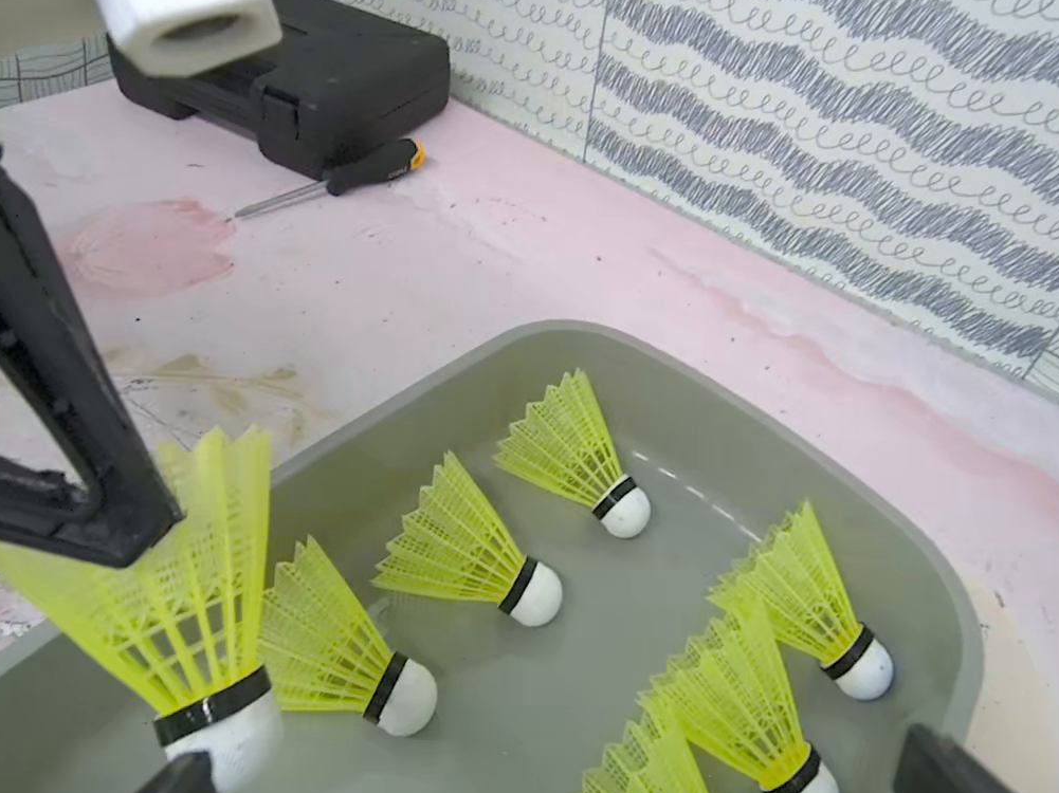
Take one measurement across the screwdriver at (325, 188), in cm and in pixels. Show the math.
Real span: about 12.9 cm
Endpoints: (269, 211), (421, 149)
Apparent span = sqrt((421 - 269)^2 + (211 - 149)^2) = 164 px
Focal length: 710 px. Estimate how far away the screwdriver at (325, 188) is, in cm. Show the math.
Distance from the camera = focal length * real span / apparent span = 710 * 12.9 / 164 = 55.8 cm
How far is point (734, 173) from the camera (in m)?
0.603
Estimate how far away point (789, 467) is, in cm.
35.0
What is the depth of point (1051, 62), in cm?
44.1
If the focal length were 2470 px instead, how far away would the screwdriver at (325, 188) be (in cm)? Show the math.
Distance from the camera = focal length * real span / apparent span = 2470 * 12.9 / 164 = 194.3 cm
